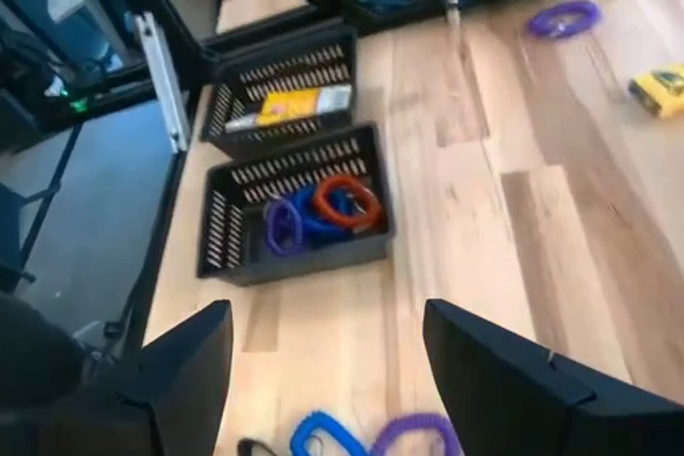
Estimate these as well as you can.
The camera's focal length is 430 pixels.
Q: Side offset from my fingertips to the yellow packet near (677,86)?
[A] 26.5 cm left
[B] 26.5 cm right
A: [B]
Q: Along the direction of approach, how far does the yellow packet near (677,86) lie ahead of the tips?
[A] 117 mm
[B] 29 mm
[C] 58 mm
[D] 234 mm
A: [D]
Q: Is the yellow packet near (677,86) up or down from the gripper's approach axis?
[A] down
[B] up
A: [B]
